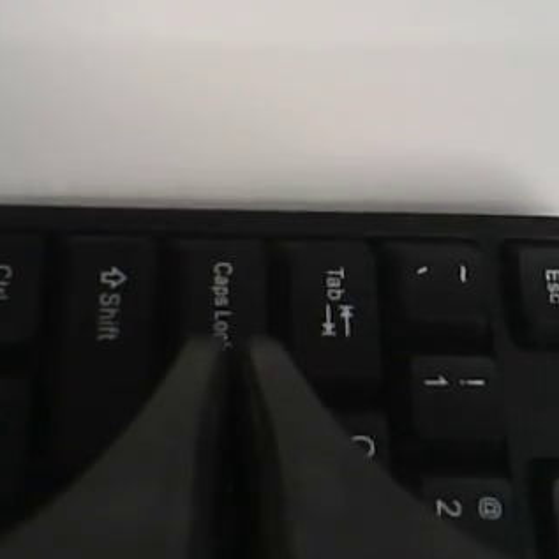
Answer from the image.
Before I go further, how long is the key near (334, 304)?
approximately 2.7 cm
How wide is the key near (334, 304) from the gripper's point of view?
approximately 1.5 cm
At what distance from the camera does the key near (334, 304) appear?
approximately 14.8 cm
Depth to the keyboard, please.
approximately 14.7 cm
